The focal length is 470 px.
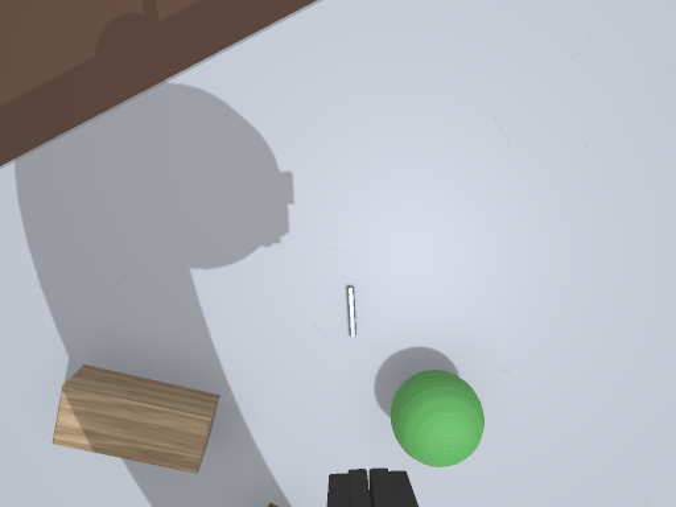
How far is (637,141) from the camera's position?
0.29 m

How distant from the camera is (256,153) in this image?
28.0 centimetres

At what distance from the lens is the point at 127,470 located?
0.32 meters

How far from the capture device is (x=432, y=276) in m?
0.30

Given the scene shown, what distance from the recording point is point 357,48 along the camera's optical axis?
0.27 meters

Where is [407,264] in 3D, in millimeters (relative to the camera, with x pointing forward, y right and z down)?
(300, 44, 7)

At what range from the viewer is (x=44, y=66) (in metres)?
0.83

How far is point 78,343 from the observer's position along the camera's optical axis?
0.30 meters

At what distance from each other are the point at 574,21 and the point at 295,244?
208 mm

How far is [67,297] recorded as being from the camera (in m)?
0.29

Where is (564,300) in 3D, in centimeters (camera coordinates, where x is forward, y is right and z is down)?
(31.1, 14.9, 3.1)

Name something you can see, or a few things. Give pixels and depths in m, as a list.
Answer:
- block (135, 419): 0.282 m
- ball (437, 417): 0.267 m

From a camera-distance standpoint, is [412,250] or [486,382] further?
[486,382]

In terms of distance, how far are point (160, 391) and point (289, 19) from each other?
0.774ft

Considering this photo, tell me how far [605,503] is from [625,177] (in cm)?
23.8

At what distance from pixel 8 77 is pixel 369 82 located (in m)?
0.84
